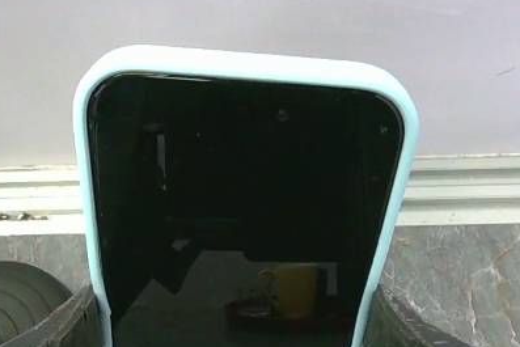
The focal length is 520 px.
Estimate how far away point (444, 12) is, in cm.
26.3
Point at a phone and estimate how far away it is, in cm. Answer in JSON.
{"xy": [232, 165], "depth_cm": 11.6}
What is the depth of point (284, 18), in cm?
26.7
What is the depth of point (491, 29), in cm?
27.3
